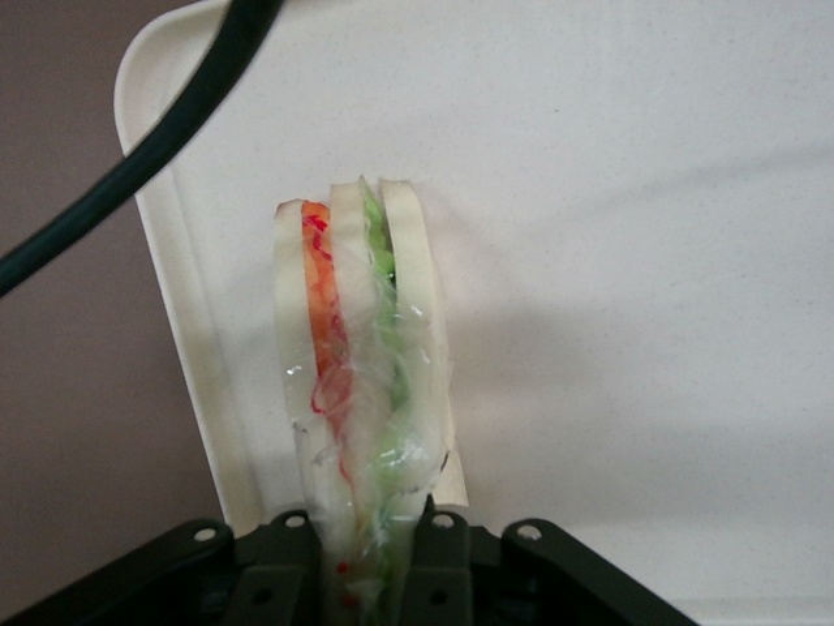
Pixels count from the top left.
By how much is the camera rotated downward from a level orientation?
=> Approx. 75 deg
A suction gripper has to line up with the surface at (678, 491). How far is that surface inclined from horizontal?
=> Approx. 0 deg
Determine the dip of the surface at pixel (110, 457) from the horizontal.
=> Approx. 0 deg
